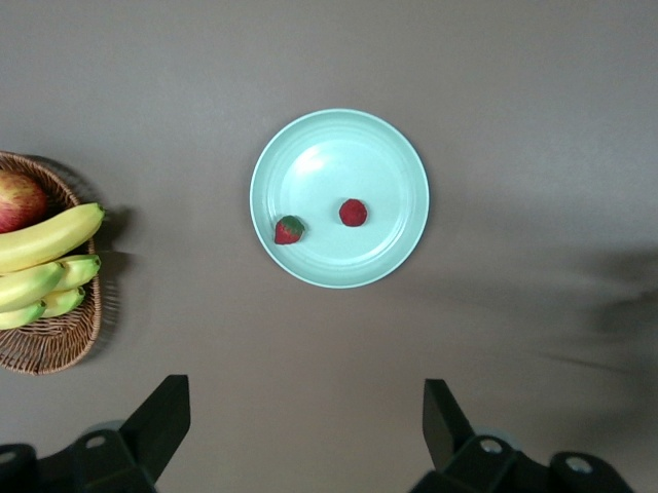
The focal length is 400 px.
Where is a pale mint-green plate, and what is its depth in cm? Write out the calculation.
Position in the image: (332, 156)
Endpoints: (250, 198), (429, 198)
Size in the image = 429 − 250 = 179 px
Actual size ≈ 19.9 cm
Distance = focal length × actual size ÷ size in the image = 400 × 19.9 ÷ 179 = 44.5 cm
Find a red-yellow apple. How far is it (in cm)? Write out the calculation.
Position in the image: (24, 200)
Endpoints: (23, 174), (23, 227)
Size in the image = 227 − 174 = 53 px
Actual size ≈ 6.1 cm
Distance = focal length × actual size ÷ size in the image = 400 × 6.1 ÷ 53 = 46.0 cm
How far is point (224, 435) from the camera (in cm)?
55.1
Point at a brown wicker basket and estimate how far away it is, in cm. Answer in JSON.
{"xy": [46, 346], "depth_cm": 52.3}
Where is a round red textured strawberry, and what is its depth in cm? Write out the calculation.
Position in the image: (353, 211)
Endpoints: (353, 198), (353, 226)
Size in the image = 226 − 198 = 28 px
Actual size ≈ 3.1 cm
Distance = focal length × actual size ÷ size in the image = 400 × 3.1 ÷ 28 = 44.3 cm
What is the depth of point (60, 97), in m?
0.463
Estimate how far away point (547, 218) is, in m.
0.451
